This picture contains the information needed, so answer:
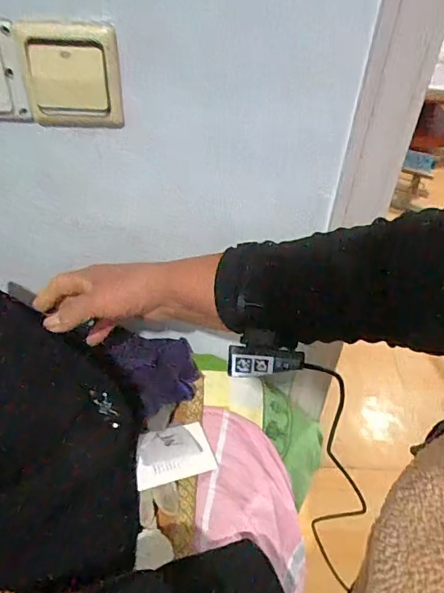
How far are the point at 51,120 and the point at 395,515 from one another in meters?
0.45

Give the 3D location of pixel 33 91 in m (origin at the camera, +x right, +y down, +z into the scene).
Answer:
(-0.180, -0.196, 0.449)

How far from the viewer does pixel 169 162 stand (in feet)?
1.67

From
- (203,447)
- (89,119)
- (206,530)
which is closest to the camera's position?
(89,119)

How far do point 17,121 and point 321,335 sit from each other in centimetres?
36.8

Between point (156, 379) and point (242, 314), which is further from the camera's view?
point (156, 379)

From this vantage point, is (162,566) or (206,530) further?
(206,530)

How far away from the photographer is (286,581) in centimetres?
62.2

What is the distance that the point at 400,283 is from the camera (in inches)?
14.80

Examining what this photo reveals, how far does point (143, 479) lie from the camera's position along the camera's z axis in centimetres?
53.5

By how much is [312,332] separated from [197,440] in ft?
0.85

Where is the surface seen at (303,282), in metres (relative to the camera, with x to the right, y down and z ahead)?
(0.070, -0.012, 0.400)

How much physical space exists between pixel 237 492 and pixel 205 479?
4.3 centimetres

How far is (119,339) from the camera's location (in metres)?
0.61

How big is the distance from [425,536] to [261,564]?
345 mm

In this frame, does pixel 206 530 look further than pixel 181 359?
No

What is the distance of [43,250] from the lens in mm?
586

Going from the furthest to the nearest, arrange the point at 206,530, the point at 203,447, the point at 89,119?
the point at 203,447 > the point at 206,530 > the point at 89,119

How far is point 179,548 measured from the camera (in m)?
0.50

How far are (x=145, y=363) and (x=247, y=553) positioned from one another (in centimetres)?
24.9

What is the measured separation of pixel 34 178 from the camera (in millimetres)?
518

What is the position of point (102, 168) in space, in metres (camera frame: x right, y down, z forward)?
(-0.129, -0.139, 0.510)

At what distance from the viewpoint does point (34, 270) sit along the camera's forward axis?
24.08 inches
